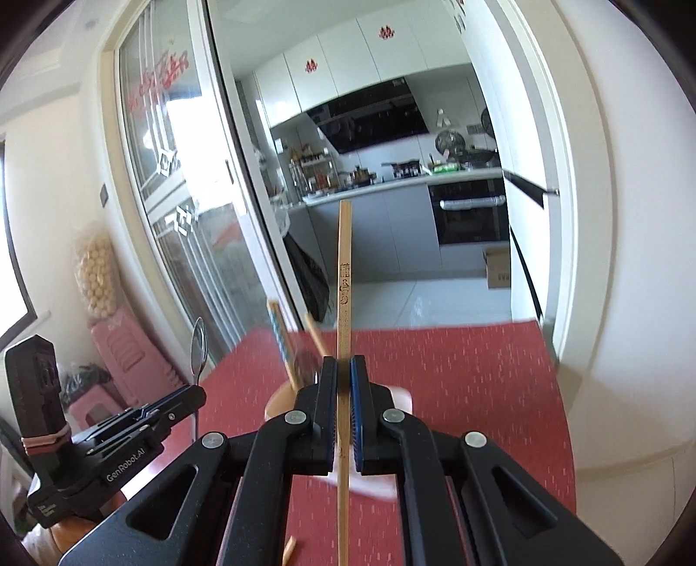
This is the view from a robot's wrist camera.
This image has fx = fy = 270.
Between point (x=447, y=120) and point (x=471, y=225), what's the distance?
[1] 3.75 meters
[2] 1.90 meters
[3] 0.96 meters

[3] 0.96 meters

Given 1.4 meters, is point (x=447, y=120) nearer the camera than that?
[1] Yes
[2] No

[2] No

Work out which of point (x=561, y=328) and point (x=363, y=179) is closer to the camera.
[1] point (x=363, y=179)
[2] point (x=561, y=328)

[2] point (x=561, y=328)

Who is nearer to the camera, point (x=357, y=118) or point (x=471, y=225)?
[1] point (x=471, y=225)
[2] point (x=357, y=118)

[1] point (x=471, y=225)

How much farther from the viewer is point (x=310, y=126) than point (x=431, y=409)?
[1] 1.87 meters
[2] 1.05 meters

[1] 1.87 meters

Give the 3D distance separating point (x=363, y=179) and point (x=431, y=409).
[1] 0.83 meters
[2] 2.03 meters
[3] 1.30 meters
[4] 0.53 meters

[2] 2.03 meters

